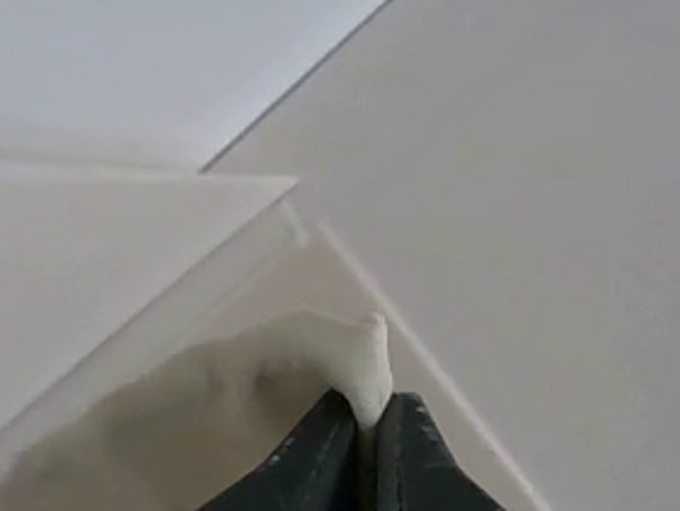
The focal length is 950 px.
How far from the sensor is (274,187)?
631mm

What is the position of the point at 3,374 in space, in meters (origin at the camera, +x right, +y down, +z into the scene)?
(-0.214, 0.077, 0.621)

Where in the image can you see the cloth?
[371,349]

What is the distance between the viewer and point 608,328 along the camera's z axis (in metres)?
0.578

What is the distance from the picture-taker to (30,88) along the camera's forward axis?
1.580 ft

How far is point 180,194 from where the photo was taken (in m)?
0.595

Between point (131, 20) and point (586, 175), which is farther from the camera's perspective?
point (586, 175)

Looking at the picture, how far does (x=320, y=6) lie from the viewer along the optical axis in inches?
22.62

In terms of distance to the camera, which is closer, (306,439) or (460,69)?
(306,439)

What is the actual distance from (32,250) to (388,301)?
222mm

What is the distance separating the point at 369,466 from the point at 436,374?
508 millimetres

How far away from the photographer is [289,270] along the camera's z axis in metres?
0.638

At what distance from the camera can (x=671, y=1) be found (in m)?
0.557

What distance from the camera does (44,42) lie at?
0.464 m

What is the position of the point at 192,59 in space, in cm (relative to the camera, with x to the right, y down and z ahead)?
(-8.0, -10.7, 53.6)

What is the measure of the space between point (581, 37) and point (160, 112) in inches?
10.03

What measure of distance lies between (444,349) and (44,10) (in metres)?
0.308
